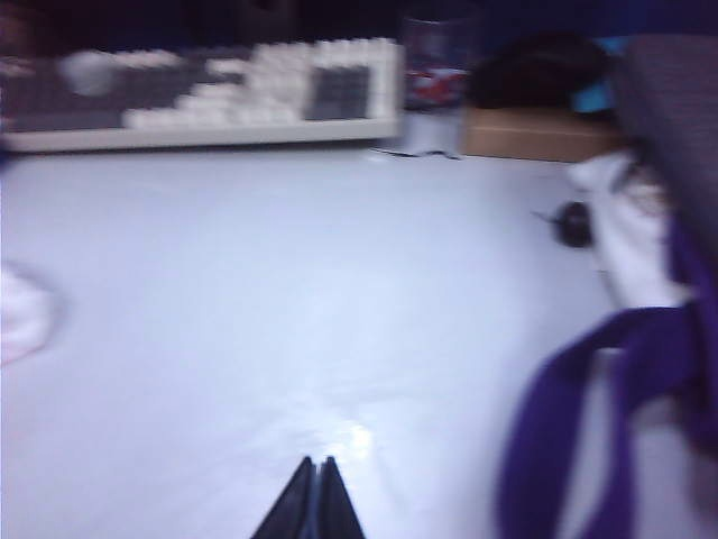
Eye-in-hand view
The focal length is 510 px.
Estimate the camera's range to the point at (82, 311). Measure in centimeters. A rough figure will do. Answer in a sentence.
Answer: The depth of the point at (82, 311) is 33 centimeters.
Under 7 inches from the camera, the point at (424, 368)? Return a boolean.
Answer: false
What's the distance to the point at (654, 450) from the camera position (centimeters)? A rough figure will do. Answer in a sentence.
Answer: The point at (654, 450) has a depth from the camera of 25 centimeters.
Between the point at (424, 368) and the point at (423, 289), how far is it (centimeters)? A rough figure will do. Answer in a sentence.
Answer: The vector from the point at (423, 289) to the point at (424, 368) has a length of 6 centimeters.
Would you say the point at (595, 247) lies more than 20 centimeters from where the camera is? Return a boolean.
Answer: true
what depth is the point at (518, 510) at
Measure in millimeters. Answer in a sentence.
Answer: The distance between the lens and the point at (518, 510) is 224 millimeters.
